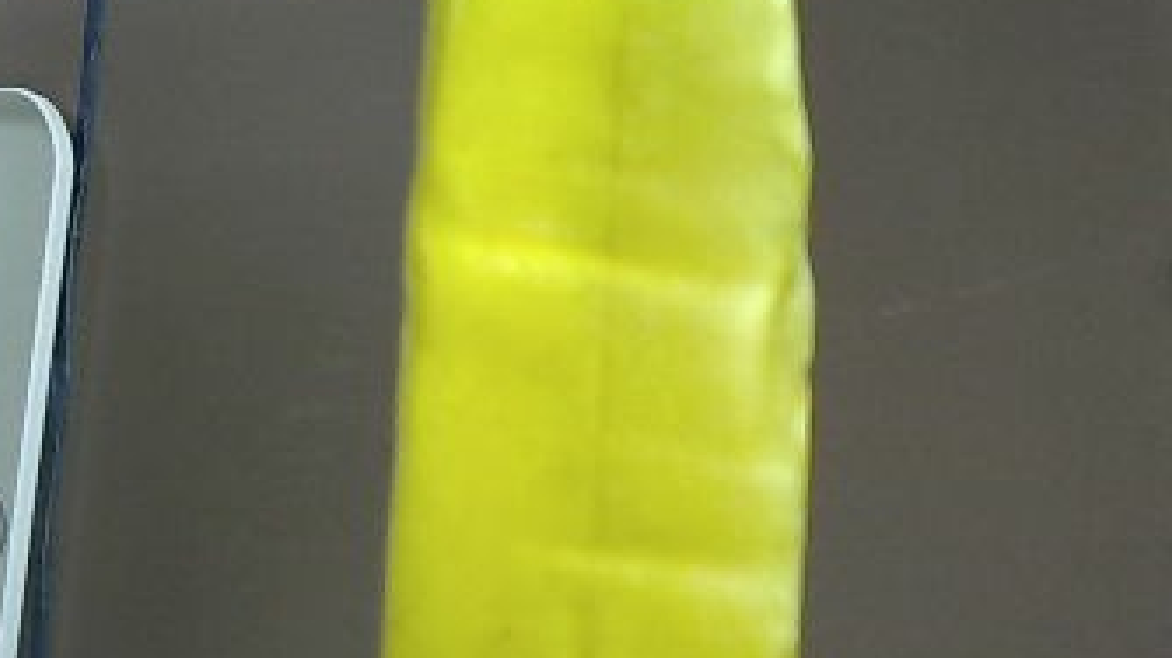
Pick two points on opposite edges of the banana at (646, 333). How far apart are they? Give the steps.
Physical size ≈ 2.6 cm
Edge pixels: (409, 319), (810, 343)
Apparent size = √((810 − 409)² + (343 − 319)²) = 402 px
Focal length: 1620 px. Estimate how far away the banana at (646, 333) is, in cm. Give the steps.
Depth = focal length × physical size / apparent size = 1620 × 2.6 / 402 = 10.5 cm
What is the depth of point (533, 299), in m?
0.10
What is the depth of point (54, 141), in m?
0.62
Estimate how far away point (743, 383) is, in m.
0.10
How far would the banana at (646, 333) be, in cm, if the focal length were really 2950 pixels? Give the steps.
Depth = focal length × physical size / apparent size = 2950 × 2.6 / 402 = 19.1 cm
